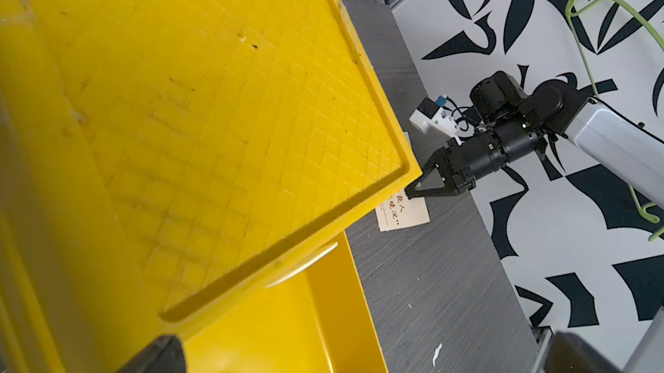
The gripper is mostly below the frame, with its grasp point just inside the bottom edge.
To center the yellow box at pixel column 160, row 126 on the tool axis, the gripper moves 3 in to the left and 1 in up.
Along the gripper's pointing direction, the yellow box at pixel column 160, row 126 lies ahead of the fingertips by 3 in.
